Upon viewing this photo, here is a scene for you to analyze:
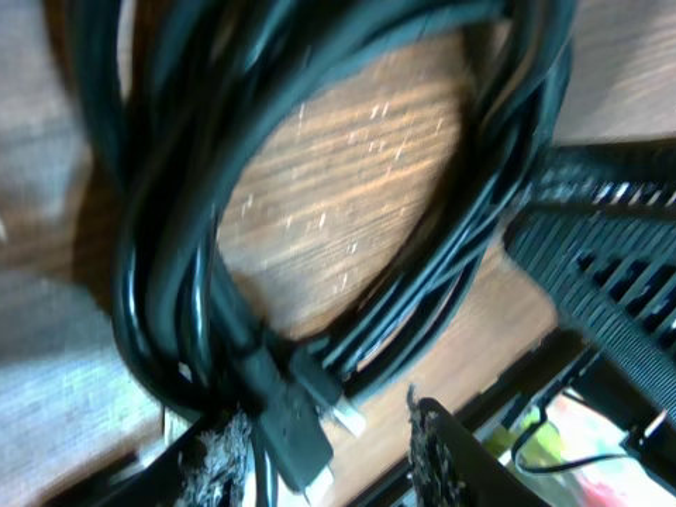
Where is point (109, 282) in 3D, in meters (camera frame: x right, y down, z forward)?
(-0.038, 0.005, 0.075)

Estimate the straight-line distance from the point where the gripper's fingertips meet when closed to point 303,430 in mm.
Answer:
25

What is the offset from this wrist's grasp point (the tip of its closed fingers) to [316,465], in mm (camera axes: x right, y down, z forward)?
(-5, 22, 25)

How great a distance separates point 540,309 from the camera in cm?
31.3

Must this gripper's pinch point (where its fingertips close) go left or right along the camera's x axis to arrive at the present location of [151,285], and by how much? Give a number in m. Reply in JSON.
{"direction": "left", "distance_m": 0.029}

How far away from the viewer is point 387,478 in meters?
0.32

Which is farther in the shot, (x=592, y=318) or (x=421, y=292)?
(x=421, y=292)

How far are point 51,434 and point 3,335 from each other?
0.03 m

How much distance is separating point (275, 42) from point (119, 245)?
0.04 meters

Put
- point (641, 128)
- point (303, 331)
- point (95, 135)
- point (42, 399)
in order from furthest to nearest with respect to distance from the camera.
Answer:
point (641, 128), point (303, 331), point (42, 399), point (95, 135)

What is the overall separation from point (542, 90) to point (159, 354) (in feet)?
0.33

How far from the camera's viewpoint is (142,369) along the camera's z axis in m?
0.08

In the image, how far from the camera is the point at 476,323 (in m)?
0.23

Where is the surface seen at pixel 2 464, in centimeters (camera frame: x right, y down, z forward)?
(-6.3, 4.0, 8.5)

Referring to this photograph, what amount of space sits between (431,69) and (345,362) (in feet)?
0.28

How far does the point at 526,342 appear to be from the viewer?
35.4cm

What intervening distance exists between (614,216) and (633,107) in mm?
125

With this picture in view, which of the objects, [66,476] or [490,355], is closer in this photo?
[66,476]

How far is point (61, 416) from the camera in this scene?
3.43 inches

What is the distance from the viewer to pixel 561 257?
104mm

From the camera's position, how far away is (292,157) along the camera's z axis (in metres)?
0.09

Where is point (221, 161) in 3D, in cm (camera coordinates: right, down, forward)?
(-1.7, -1.4, 6.7)

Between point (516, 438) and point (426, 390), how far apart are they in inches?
7.04

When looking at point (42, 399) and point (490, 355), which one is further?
point (490, 355)

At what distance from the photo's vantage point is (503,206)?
12.7 cm

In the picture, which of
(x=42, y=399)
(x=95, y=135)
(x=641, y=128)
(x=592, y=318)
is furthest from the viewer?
(x=641, y=128)

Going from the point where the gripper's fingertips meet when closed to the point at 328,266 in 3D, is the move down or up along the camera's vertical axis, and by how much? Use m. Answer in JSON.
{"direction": "up", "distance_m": 0.031}
